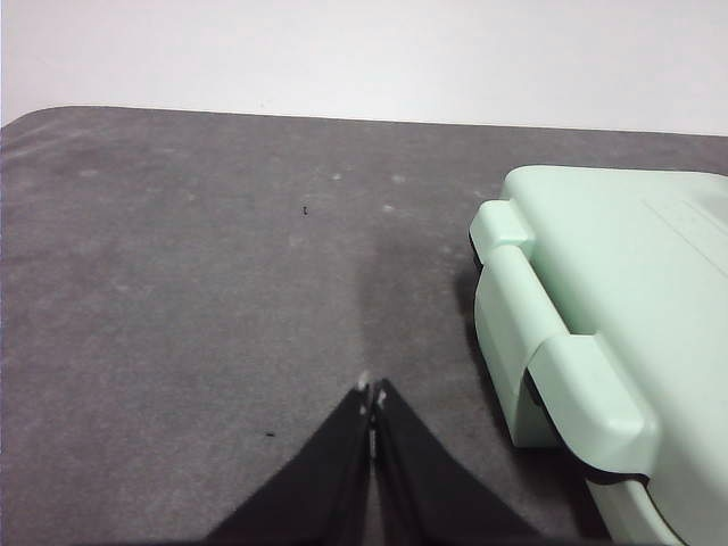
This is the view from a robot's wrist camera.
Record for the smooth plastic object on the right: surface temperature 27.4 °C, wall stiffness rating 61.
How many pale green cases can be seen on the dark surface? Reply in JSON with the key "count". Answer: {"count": 1}
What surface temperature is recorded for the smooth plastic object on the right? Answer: Its recorded surface temperature is 27.4 °C.
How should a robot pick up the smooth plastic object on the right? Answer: Grip its sides firmly and lift slowly
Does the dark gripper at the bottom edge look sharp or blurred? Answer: Blurred
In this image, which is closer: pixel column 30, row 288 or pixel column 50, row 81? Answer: pixel column 30, row 288
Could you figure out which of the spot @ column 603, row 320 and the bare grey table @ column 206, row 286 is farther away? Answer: the bare grey table
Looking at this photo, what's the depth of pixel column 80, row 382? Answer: 27.0 centimeters
